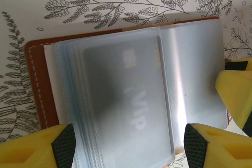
<question>Lateral shift needed to align the end effector with the dark grey credit card at pixel x=124, y=97 in millimetres? Tell me briefly.</question>
<answer>Close to 3 mm to the left.</answer>
<question>If we only count the gripper's forward direction, how far is the dark grey credit card at pixel x=124, y=97 from the fingertips in millimetres? Tell me briefly.</question>
<answer>26 mm in the pointing direction.</answer>
<question>Based on the wrist camera, what up or down move of the end effector aligns it with the dark grey credit card at pixel x=124, y=97 in millimetres? Tell me briefly.</question>
<answer>Target offset 2 mm up.</answer>
